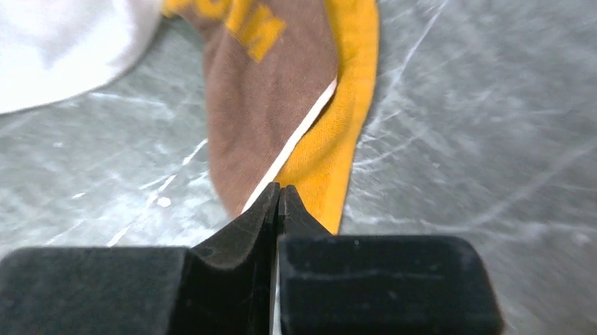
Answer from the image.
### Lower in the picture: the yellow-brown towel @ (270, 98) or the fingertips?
The fingertips

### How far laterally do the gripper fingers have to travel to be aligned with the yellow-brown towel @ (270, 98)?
Left 0.012m

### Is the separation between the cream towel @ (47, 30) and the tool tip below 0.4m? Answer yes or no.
Yes

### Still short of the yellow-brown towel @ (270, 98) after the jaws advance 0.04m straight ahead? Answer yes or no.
Yes

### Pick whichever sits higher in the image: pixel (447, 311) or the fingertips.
The fingertips

